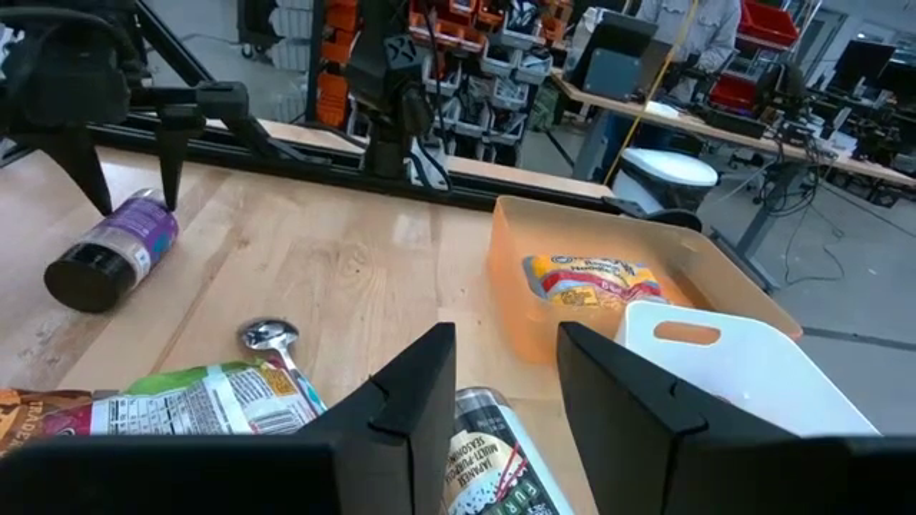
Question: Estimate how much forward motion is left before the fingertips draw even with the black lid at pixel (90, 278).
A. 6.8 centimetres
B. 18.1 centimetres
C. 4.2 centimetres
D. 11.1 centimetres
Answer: B.

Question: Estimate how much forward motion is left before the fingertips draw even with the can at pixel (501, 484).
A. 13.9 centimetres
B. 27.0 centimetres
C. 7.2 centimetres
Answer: C.

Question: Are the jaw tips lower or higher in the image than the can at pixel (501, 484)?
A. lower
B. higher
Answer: B.

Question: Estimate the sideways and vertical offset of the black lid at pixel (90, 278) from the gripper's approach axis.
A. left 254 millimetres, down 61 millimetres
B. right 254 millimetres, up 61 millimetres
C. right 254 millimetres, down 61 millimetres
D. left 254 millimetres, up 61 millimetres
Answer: A.

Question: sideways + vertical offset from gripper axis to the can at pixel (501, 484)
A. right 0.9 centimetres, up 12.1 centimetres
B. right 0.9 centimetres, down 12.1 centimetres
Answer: B.

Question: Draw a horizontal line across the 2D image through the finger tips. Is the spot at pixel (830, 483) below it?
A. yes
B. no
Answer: A.

